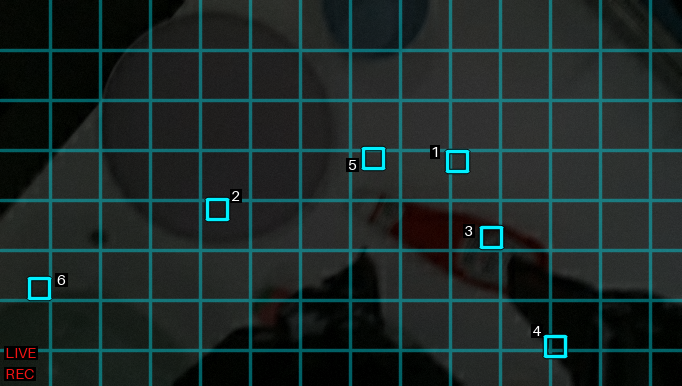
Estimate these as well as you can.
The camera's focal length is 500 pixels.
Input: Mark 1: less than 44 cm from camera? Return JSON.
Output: {"estimate": false}
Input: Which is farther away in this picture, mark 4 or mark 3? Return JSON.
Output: {"estimate": "mark 3"}
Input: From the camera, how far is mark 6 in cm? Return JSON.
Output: {"estimate_cm": 55.9}
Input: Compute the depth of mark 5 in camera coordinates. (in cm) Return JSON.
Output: {"estimate_cm": 57.2}
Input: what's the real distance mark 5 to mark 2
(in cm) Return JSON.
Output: {"estimate_cm": 18.3}
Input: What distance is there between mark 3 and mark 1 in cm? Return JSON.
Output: {"estimate_cm": 9.6}
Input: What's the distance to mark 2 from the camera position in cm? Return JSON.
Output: {"estimate_cm": 53.2}
